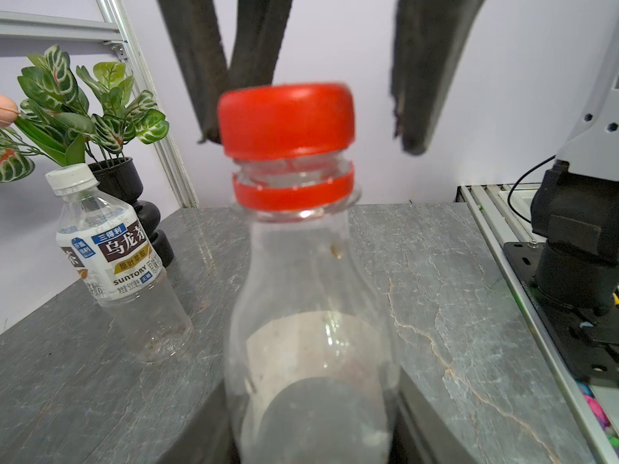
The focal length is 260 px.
What's the depth to the white cap @ (x=70, y=176)? In centimetres, please. Number only. Answer: 21.7
Not the pixel distance, the real one: how far is the red cap @ (x=286, y=120) from the white cap @ (x=70, y=176)? In centimetres, please. Number only. Answer: 25.6
What's the distance to the red cap @ (x=286, y=120) from the camera position? In centimetres, please. Number only. Answer: 5.1
